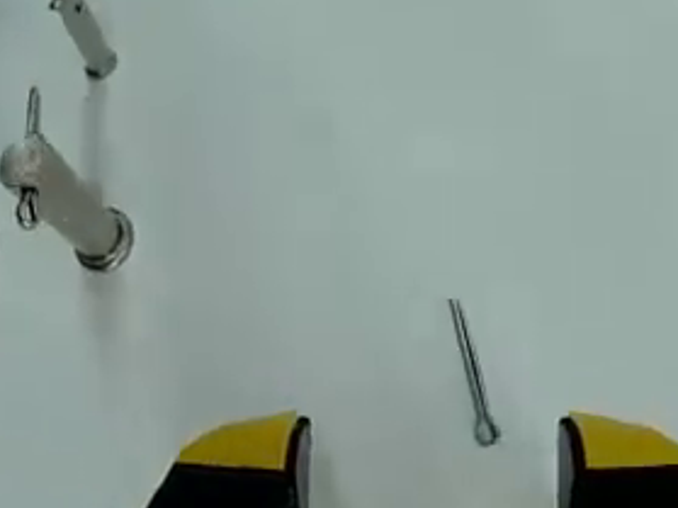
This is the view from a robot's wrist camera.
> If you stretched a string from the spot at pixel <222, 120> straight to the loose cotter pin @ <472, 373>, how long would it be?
approx. 141 mm
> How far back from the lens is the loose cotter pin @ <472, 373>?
approx. 167 mm
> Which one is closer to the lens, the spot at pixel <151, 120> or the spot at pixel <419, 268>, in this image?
the spot at pixel <419, 268>
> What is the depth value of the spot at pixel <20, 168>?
approx. 128 mm
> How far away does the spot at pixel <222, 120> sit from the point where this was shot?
approx. 210 mm
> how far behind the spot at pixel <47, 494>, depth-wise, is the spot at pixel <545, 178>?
approx. 39 mm
